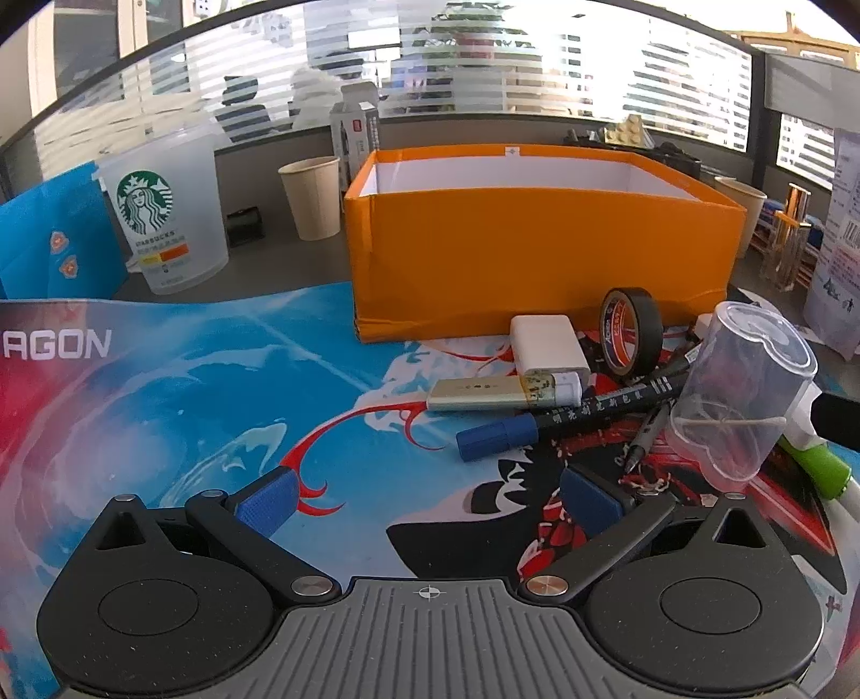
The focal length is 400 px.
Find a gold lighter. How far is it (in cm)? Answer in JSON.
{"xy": [487, 396], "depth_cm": 20.8}
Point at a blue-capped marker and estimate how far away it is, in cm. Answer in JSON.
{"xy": [570, 420], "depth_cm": 19.0}
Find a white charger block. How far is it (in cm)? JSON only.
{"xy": [546, 342], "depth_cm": 23.2}
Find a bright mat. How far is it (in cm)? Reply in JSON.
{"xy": [188, 387], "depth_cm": 25.0}
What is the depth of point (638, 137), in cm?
46.7
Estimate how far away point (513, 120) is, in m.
0.48
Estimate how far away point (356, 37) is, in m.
0.39
